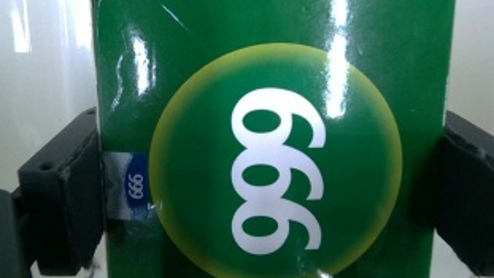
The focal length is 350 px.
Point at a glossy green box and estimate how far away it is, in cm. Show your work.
Position in the image: (270, 64)
Edges: (101, 127), (442, 129)
Size in pixels = √((442 - 101)² + (129 - 127)²) = 341 px
True size ≈ 7.6 cm
Distance from the camera = focal length · true size / size in pixels = 350 · 7.6 / 341 = 7.8 cm
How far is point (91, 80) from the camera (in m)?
0.184
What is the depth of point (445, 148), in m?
0.077
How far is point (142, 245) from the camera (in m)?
0.080
